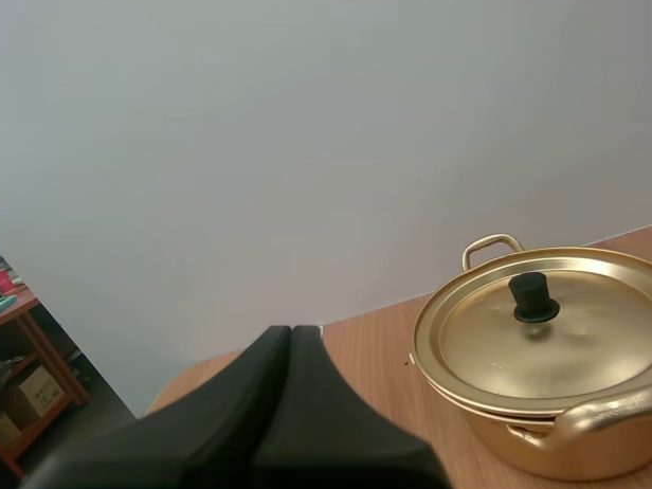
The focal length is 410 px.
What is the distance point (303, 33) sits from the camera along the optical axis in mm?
389

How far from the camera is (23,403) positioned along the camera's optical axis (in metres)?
1.791

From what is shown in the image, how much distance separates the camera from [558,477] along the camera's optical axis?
0.235 meters

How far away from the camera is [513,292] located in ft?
0.855

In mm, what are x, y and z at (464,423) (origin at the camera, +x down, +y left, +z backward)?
(134, -103, -305)

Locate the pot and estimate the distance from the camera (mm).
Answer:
(568, 437), 182 mm

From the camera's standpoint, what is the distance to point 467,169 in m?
0.429

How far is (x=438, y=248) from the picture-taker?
469 mm

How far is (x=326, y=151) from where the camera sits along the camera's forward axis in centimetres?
43.5

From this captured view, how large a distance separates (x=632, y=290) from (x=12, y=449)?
7.186 feet

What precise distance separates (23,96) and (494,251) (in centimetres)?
54.0

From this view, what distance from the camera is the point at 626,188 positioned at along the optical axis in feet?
1.380

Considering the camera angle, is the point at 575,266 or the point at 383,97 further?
the point at 383,97

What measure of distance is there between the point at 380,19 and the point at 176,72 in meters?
0.208

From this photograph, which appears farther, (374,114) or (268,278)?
(268,278)

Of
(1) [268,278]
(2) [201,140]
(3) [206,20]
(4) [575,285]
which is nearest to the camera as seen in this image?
(4) [575,285]

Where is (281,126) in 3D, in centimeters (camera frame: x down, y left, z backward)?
(-12.3, 4.7, -42.8)

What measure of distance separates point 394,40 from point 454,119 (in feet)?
0.315
